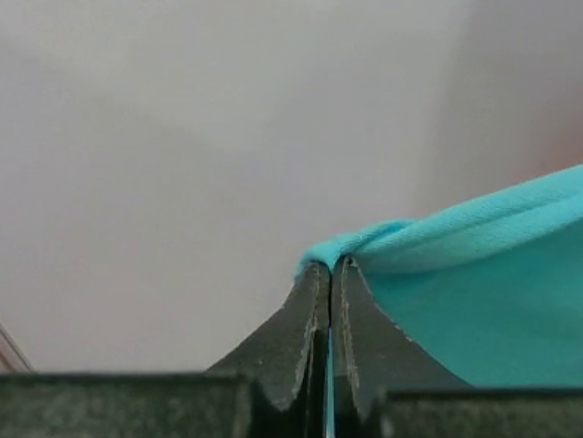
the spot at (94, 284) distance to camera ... 0.917 m
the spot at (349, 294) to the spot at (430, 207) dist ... 0.985 m
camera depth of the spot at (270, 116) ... 0.901 m
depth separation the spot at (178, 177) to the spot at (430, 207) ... 0.172 m
